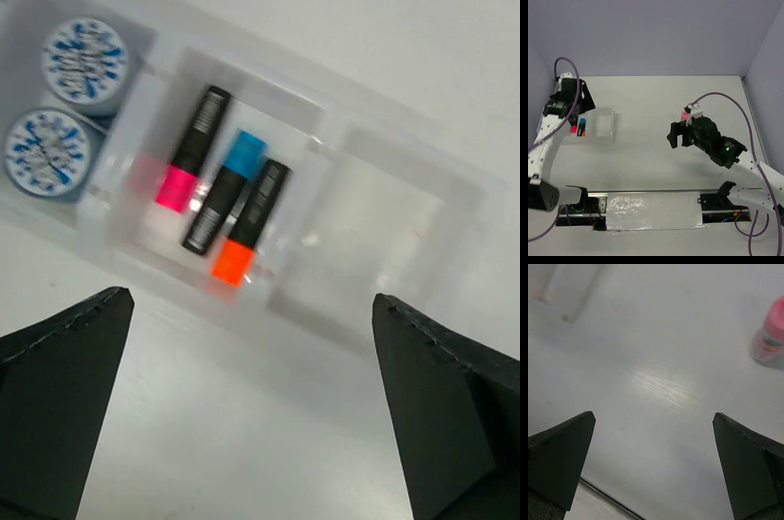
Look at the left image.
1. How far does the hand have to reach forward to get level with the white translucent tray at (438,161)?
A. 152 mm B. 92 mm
A.
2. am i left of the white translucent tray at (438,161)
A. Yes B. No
A.
